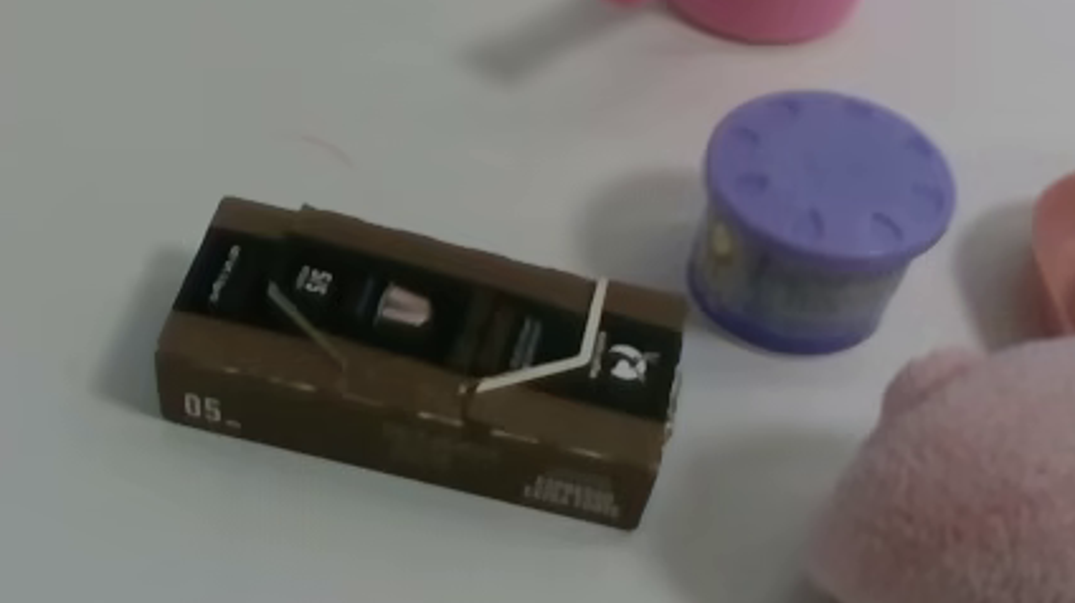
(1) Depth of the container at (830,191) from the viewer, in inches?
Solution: 18.8
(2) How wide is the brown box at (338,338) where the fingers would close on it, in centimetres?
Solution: 7.4
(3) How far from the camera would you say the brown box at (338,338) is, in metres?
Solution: 0.458
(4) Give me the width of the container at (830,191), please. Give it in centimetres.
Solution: 6.7
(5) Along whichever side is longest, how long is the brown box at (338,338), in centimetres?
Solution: 15.0
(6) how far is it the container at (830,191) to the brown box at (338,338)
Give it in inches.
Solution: 6.3
